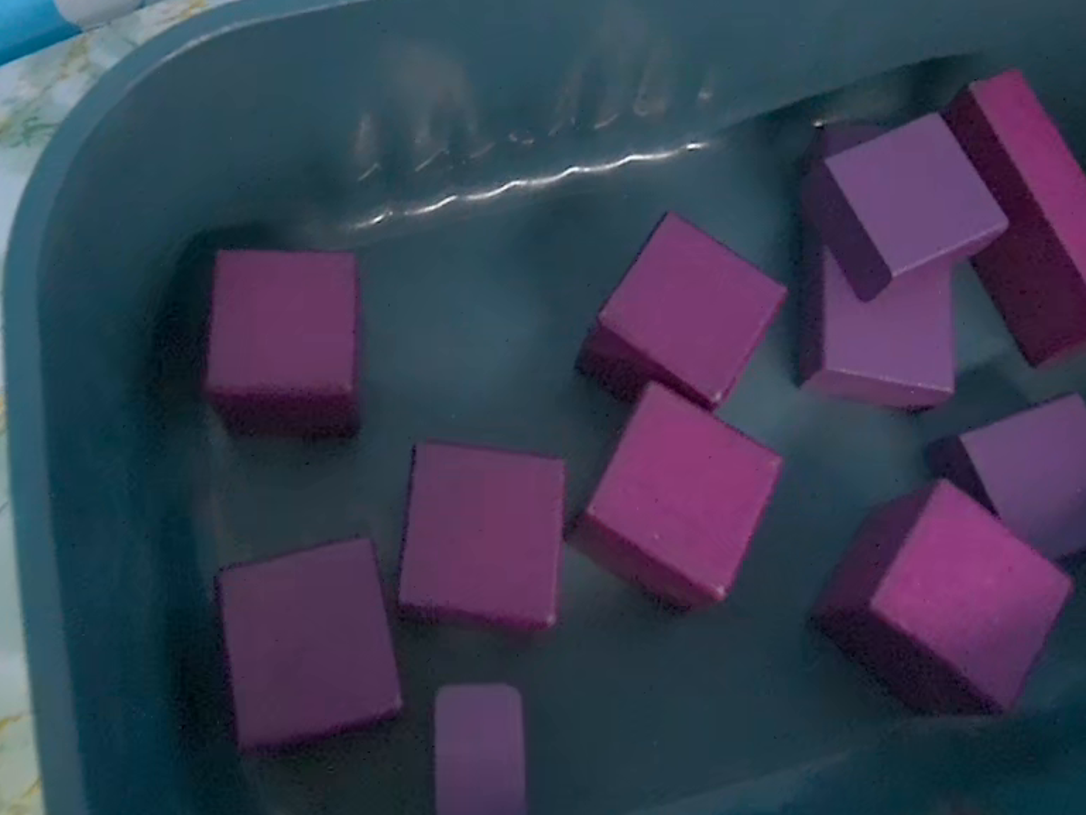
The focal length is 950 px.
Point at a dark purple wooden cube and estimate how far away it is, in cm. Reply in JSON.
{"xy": [284, 329], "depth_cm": 18.8}
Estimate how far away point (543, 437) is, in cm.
21.2
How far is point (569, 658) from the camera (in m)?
0.20
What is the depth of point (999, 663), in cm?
17.3
